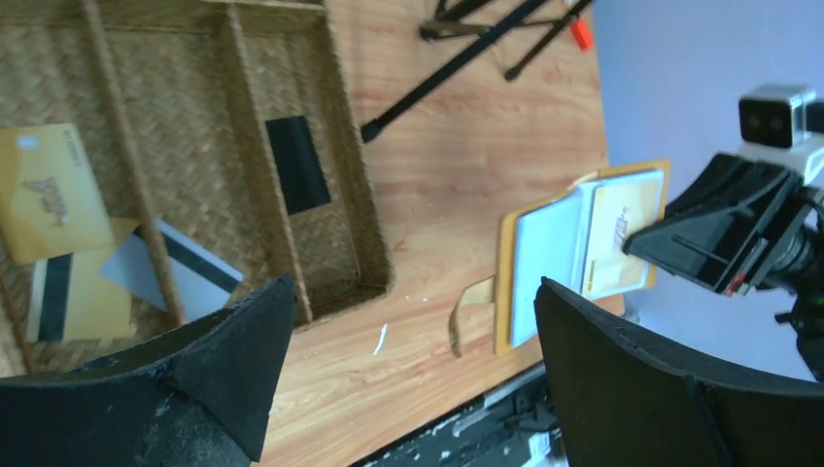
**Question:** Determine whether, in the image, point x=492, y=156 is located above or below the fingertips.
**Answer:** above

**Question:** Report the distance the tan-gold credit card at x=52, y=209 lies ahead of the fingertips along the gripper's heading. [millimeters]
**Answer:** 106

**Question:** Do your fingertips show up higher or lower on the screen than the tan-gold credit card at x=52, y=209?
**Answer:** lower

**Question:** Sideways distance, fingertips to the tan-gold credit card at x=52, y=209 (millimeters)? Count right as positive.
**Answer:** -242

